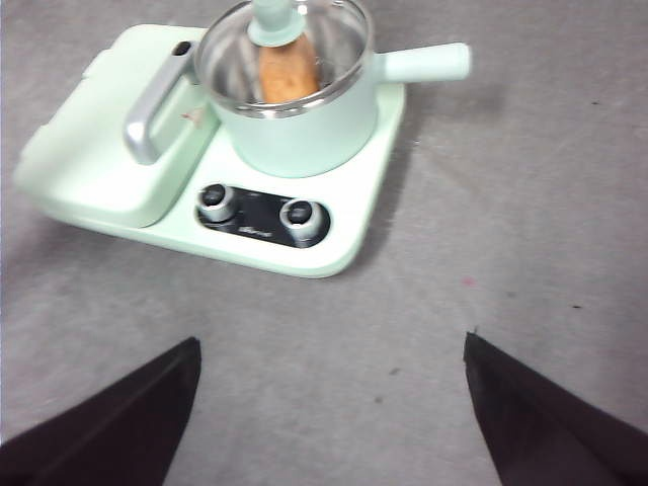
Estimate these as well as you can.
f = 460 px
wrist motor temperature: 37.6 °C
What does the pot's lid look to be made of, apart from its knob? Clear glass with a metal rim
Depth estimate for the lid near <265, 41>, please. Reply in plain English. Estimated at 37.6 cm.
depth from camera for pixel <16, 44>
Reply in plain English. It's roughly 74.3 cm from the lens.
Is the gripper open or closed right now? Open
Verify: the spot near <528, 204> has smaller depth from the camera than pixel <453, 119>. Yes
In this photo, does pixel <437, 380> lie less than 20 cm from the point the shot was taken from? No
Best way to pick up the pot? Grip it by the long side handle and keep it level so the contents don't spill.
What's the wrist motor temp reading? The wrist motor is reading 37.6 °C.
